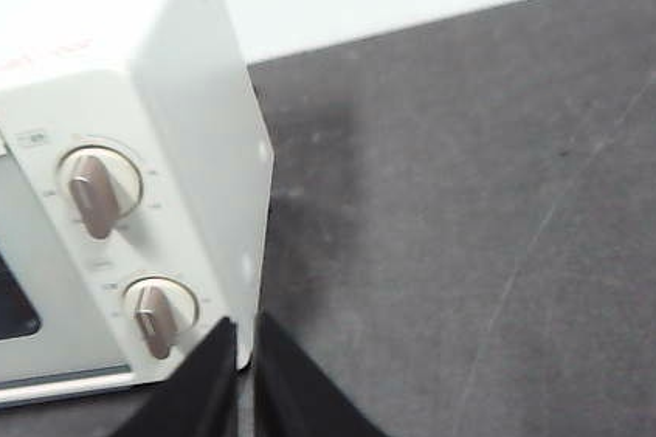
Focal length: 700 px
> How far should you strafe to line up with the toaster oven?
10.5 cm to the left
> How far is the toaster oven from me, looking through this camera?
30.7 cm
